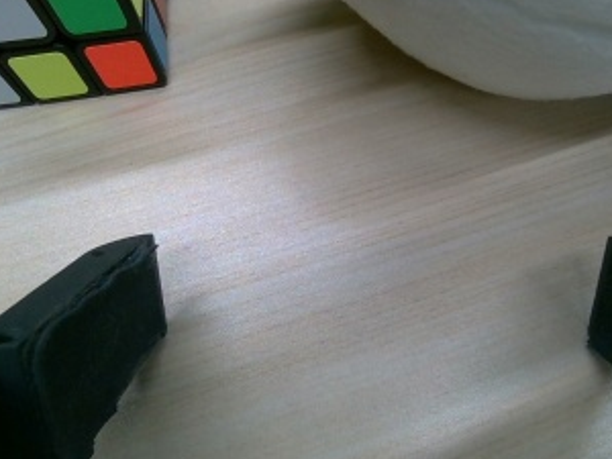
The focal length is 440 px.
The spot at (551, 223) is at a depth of 0.105 m.
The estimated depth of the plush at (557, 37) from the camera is 0.071 m.
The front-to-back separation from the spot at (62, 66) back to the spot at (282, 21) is 0.022 m.
